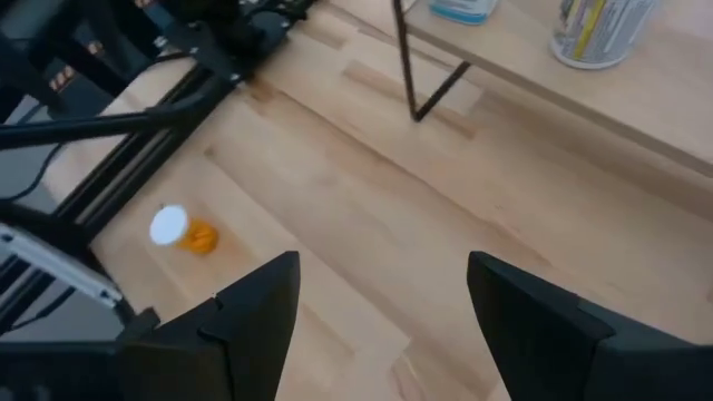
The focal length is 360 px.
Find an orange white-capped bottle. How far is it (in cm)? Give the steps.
Pixel: (182, 232)
Endpoints: (152, 221), (217, 236)
Apparent size = sqrt((217 - 152)**2 + (236 - 221)**2) = 67 px
Real size ~ 7.4 cm
Depth = focal length * real size / apparent size = 360 * 7.4 / 67 = 39.8 cm
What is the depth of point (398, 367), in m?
0.341
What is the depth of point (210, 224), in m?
0.458
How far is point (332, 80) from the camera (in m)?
0.491
